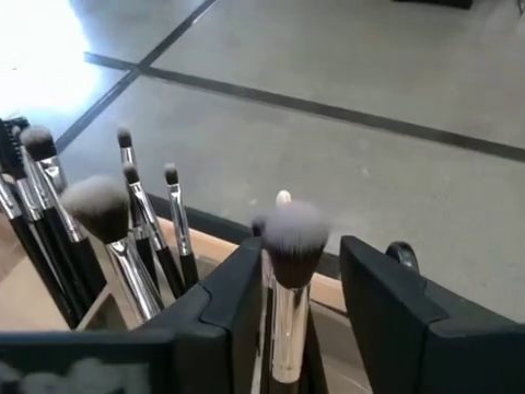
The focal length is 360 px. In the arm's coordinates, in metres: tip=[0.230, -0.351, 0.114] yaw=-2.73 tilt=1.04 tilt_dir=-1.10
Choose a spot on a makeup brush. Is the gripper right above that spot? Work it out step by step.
Makeup brush: at (94, 198)
Spot straight below the gripper: (307, 254)
Offset right in the picture ≈ -0.080 m
Offset up in the picture ≈ 0.029 m
Picture right, in the arm's axes = (cos(yaw), sin(yaw)) = (cos(-2.73), sin(-2.73)) = (-0.916, -0.400)
Picture up, in the arm's axes = (-sin(yaw), cos(yaw)) = (0.400, -0.916)
Move = offset right × picture right + offset up × picture up = -0.080 × (-0.916, -0.400) + 0.029 × (0.400, -0.916) = (0.085, 0.005) m
Target = tip + move = (0.230, -0.351) + (0.085, 0.005) = (0.315, -0.346) m
Distance to move = √(0.085² + 0.005²) = 0.085 m
Lined up (within 0.02 m)? 0.085 ≥ 0.02, so no
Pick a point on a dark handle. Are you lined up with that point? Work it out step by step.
Dark handle: at (72, 317)
Spot straight below the gripper: (307, 254)
Offset right in the picture ≈ -0.112 m
Offset up in the picture ≈ 0.005 m, ignoring height (the point only appears below the landing spot because of the viewpoint)
Picture right, in the arm's axes = (cos(yaw), sin(yaw)) = (cos(-2.73), sin(-2.73)) = (-0.916, -0.400)
Picture up, in the arm's axes = (-sin(yaw), cos(yaw)) = (0.400, -0.916)
Move = offset right × picture right + offset up × picture up = -0.112 × (-0.916, -0.400) + 0.005 × (0.400, -0.916) = (0.105, 0.040) m
Target = tip + move = (0.230, -0.351) + (0.105, 0.040) = (0.335, -0.311) m
Distance to move = √(0.105² + 0.040²) = 0.112 m
Lined up (within 0.02 m)? 0.112 ≥ 0.02, so no
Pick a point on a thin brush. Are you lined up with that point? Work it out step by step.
Thin brush: at (182, 229)
Spot straight below the gripper: (307, 254)
Offset right in the picture ≈ -0.052 m
Offset up in the picture ≈ 0.028 m
Picture right, in the arm's axes = (cos(yaw), sin(yaw)) = (cos(-2.73), sin(-2.73)) = (-0.916, -0.400)
Picture up, in the arm's axes = (-sin(yaw), cos(yaw)) = (0.400, -0.916)
Move = offset right × picture right + offset up × picture up = -0.052 × (-0.916, -0.400) + 0.028 × (0.400, -0.916) = (0.059, -0.005) m
Target = tip + move = (0.230, -0.351) + (0.059, -0.005) = (0.289, -0.356) m
Distance to move = √(0.059² + (-0.005)²) = 0.059 m
Lined up (within 0.02 m)? 0.059 ≥ 0.02, so no
